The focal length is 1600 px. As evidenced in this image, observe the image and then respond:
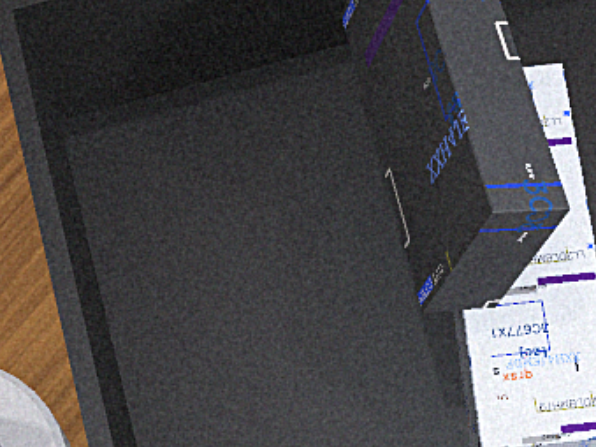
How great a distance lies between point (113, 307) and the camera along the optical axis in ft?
2.84

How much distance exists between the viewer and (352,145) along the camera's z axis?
0.90 m

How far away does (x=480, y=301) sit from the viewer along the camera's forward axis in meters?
0.76

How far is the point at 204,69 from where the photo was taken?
35.75 inches

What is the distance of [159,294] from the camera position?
0.87 metres
